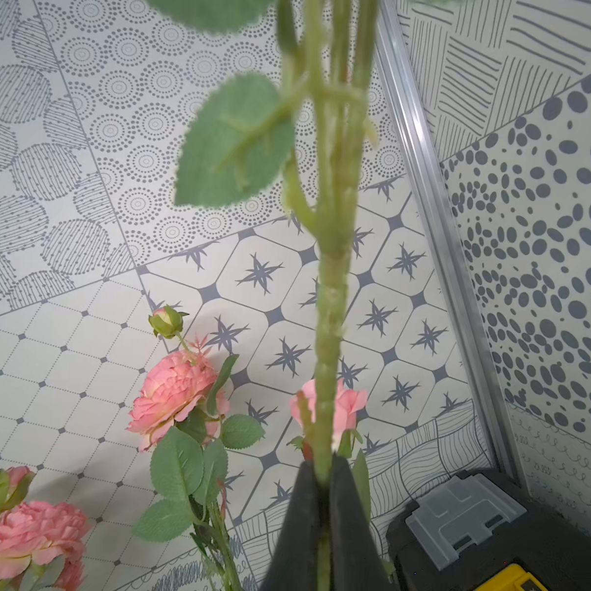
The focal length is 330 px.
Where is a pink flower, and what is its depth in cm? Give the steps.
Location: (179, 380)
Opposite edges: (147, 377), (186, 416)
Apparent size = √((186 − 147)² + (416 − 377)²) = 55 px
True size ≈ 4.6 cm
Depth = focal length × true size / apparent size = 330 × 4.6 / 55 = 27.6 cm
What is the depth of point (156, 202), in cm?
40.7
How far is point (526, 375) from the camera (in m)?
0.432
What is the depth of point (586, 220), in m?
0.289
